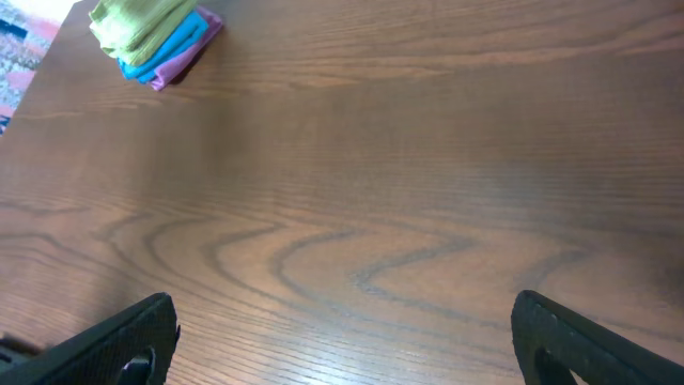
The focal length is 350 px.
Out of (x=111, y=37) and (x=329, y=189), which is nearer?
(x=329, y=189)

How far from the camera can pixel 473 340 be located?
27.1 cm

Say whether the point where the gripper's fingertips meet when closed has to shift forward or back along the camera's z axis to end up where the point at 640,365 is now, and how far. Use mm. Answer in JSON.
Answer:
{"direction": "back", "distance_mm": 37}

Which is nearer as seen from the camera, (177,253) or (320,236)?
(320,236)

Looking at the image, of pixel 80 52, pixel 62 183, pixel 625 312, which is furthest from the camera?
pixel 80 52

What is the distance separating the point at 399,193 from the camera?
339 mm

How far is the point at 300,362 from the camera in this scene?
31.9 centimetres

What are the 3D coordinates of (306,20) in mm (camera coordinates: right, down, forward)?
(-46, -239, 485)

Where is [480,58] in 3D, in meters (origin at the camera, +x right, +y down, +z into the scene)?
(0.146, -0.137, 0.355)

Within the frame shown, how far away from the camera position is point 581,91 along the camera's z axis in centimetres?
30.4

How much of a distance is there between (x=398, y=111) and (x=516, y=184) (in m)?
0.141

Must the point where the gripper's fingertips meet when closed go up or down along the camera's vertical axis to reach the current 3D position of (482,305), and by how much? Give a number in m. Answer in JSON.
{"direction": "down", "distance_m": 0.057}

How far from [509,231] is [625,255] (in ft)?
0.257

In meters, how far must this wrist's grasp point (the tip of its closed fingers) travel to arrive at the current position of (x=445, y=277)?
0.224

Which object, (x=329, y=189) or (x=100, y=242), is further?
(x=100, y=242)

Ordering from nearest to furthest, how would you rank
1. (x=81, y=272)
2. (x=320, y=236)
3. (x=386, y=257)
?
(x=386, y=257), (x=320, y=236), (x=81, y=272)

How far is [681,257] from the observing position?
239mm

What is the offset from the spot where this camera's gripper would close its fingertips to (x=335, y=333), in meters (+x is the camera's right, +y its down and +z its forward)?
(-0.003, 0.095, 0.222)

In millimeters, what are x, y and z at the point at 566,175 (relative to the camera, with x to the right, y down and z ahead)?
(189, -13, 285)

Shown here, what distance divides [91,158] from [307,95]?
41.6cm

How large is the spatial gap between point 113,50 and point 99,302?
36.8 cm

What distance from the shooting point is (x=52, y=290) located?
1.650 feet

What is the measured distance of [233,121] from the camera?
47.1cm

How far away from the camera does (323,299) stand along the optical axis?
0.332m

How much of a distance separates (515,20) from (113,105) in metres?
0.641

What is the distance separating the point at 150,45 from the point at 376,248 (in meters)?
0.443

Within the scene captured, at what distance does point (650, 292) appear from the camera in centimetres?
23.9
